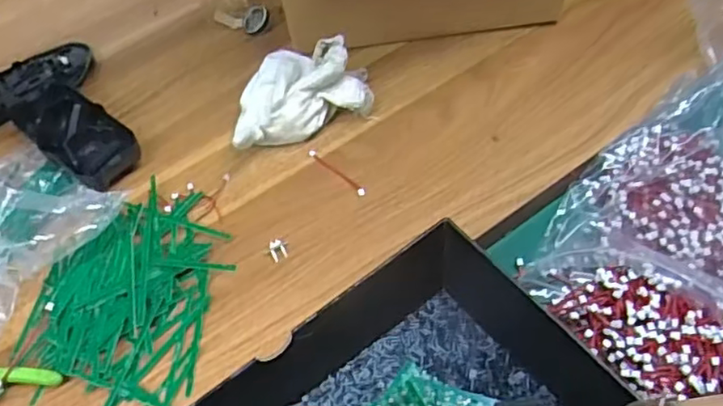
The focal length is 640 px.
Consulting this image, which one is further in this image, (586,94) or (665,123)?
(586,94)

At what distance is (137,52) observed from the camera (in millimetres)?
569

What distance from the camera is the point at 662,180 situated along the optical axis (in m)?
0.440

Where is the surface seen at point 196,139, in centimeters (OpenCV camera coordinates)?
(-13.0, -5.0, 50.4)

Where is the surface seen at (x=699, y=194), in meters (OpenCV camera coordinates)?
(0.226, -0.006, 0.429)

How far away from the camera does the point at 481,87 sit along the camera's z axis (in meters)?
0.508

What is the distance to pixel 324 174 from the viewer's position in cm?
46.8

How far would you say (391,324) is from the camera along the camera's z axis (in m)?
0.416

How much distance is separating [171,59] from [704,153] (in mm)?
430

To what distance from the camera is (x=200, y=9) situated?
58.7 centimetres

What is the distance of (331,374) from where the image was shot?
40.0cm

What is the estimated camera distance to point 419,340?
40.7cm

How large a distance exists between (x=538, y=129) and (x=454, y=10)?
0.130m

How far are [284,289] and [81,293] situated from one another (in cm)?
13.2

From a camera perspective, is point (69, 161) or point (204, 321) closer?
point (204, 321)

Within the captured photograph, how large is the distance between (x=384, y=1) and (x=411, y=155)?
0.143m

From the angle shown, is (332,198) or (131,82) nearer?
(332,198)

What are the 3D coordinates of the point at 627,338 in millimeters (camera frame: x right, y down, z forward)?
(160, 81, 387)

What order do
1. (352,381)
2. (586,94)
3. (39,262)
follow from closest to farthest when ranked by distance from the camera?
(352,381)
(39,262)
(586,94)

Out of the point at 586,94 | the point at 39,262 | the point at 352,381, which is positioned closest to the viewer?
the point at 352,381

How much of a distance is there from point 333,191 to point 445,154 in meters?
0.087

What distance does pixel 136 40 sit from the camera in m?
0.578

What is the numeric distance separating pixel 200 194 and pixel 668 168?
1.082 ft
